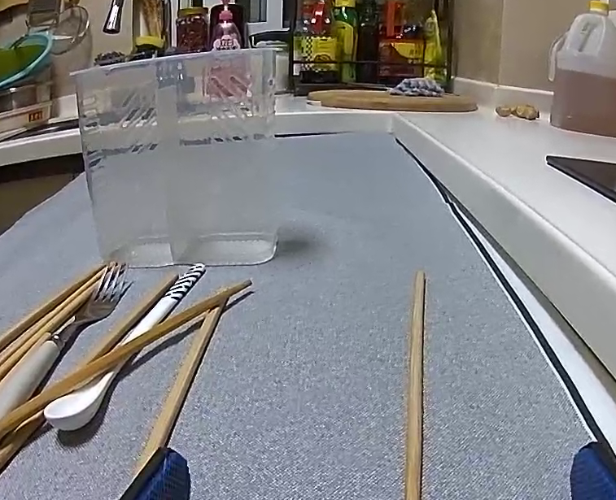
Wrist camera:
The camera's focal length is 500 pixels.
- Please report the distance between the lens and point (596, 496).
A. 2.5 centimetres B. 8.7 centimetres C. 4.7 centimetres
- B
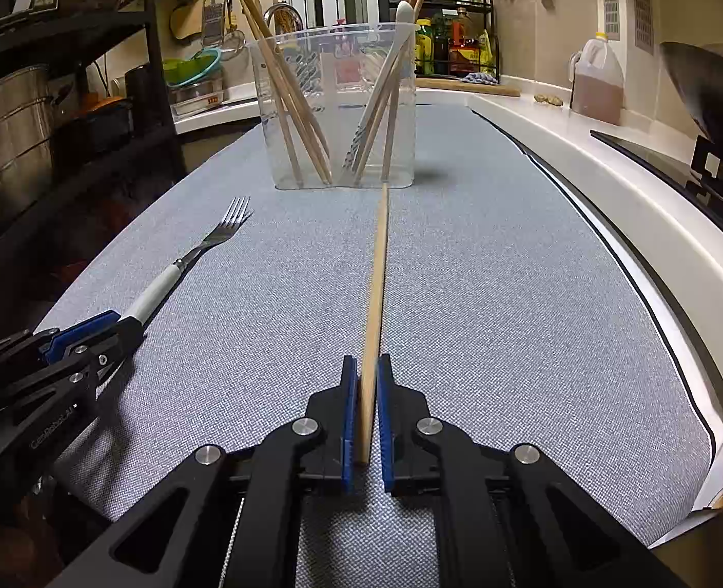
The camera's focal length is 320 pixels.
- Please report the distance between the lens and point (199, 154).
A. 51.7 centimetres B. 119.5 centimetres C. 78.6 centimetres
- C
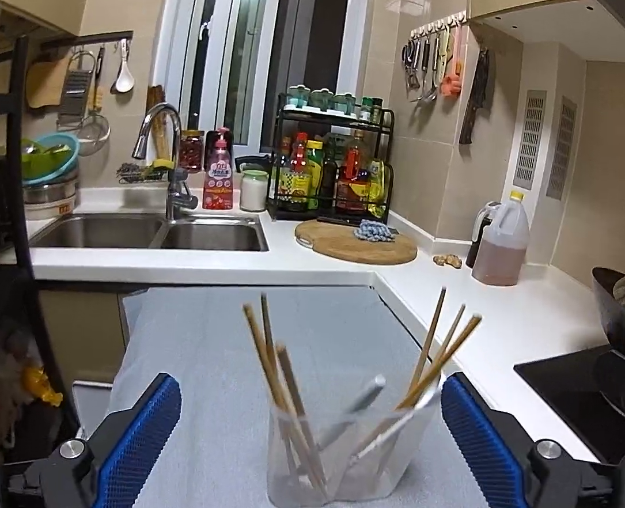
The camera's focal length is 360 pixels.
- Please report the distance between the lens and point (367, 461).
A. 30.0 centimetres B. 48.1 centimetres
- A
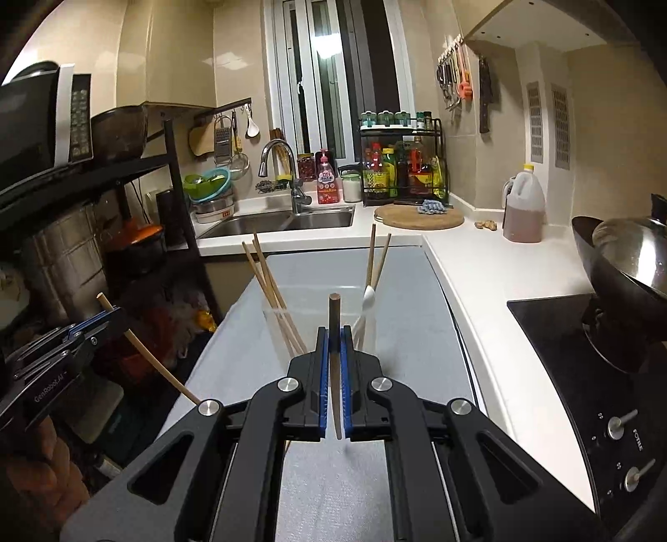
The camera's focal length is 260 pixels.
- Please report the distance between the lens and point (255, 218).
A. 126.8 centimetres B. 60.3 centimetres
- A
